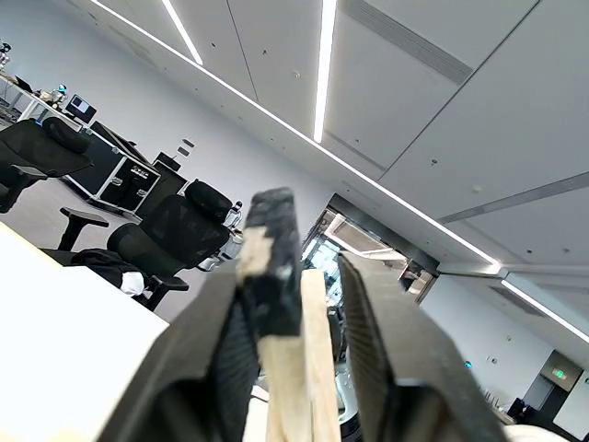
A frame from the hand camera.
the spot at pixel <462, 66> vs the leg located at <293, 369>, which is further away spot at pixel <462, 66>
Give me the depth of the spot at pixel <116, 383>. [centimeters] 43.0
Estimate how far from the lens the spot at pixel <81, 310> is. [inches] 21.1
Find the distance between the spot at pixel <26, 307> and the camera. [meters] 0.455
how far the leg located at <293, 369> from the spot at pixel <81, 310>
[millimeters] 625
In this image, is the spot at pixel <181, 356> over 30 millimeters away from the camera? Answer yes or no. Yes.
